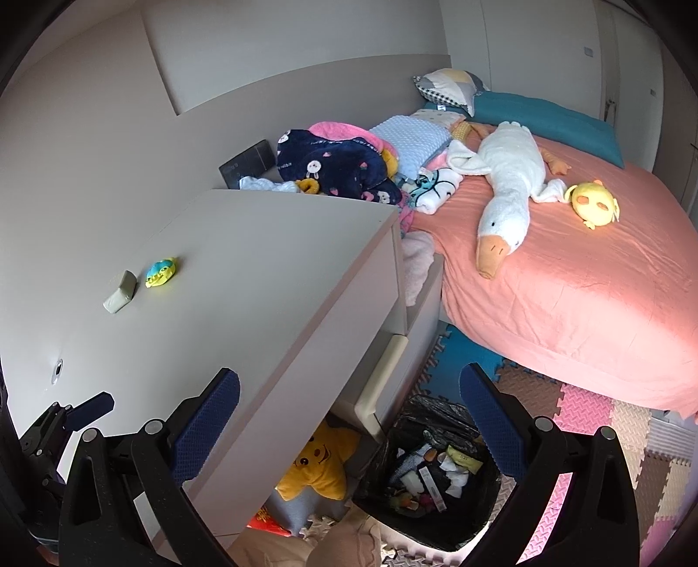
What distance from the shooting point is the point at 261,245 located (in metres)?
0.348

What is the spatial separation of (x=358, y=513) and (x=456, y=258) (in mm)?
804

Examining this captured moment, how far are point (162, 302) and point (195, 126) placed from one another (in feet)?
1.454

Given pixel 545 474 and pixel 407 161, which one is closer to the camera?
pixel 545 474

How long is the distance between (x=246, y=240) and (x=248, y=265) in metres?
0.061

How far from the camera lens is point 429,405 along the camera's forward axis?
653mm

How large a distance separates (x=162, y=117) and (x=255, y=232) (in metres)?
0.405

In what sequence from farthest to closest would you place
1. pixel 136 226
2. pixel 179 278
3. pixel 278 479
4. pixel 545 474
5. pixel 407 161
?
pixel 407 161 > pixel 136 226 > pixel 179 278 > pixel 278 479 > pixel 545 474

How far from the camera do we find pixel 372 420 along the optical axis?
550mm

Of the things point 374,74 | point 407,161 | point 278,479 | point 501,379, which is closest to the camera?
point 278,479

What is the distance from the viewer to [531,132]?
1123 millimetres

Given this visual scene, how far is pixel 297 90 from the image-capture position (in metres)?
0.658

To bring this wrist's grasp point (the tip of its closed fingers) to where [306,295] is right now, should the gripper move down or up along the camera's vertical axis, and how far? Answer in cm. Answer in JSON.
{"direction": "up", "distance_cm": 3.4}

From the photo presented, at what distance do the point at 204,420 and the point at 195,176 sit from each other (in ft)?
2.101

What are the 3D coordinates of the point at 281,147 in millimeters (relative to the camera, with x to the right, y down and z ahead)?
(-182, -390, 624)

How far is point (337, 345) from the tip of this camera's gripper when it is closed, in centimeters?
18.8

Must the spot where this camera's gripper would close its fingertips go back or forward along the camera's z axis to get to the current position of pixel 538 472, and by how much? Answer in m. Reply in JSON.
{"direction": "back", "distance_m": 0.084}

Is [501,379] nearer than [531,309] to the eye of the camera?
No

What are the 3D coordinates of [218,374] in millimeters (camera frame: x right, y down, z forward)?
(-53, 33, 97)

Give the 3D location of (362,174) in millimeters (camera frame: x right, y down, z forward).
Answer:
(28, -258, 541)

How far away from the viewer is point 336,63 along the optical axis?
28.58 inches

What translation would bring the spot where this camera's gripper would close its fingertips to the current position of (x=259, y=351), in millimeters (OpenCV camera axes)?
(-85, 18, 109)

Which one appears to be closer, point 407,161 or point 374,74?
point 407,161

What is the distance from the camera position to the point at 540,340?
674mm

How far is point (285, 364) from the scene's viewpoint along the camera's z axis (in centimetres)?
23.5

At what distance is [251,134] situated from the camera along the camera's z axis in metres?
0.607

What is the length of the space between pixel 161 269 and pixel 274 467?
322mm
